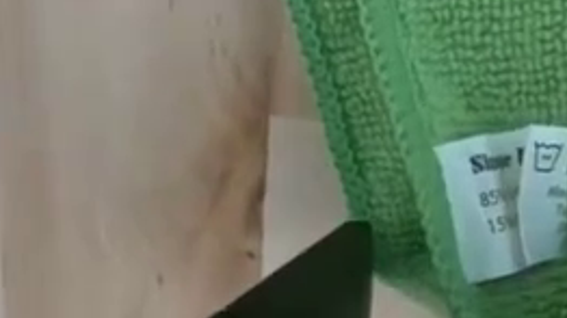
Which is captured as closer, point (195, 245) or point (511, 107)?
point (511, 107)

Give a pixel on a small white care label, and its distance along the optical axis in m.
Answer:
(507, 204), 0.112 m

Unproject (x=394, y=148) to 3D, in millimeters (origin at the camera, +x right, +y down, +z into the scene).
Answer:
(18, -2, 112)

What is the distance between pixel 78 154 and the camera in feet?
0.432

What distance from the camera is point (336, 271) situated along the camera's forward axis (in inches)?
3.40

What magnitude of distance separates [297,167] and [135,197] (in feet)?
0.097

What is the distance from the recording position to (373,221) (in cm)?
11.8

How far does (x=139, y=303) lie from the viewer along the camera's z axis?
0.138 meters

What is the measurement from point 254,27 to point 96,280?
5.6cm

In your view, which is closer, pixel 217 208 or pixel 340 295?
pixel 340 295

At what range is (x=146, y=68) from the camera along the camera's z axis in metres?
0.124

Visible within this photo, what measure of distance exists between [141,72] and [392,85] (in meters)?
0.044

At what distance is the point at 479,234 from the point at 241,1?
0.179ft

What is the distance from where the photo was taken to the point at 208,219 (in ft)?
0.422

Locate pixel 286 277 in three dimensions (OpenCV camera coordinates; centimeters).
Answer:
(0.1, 1.4, 8.5)

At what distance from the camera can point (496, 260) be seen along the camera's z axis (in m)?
0.115

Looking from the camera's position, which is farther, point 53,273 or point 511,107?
point 53,273

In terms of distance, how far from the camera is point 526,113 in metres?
0.109
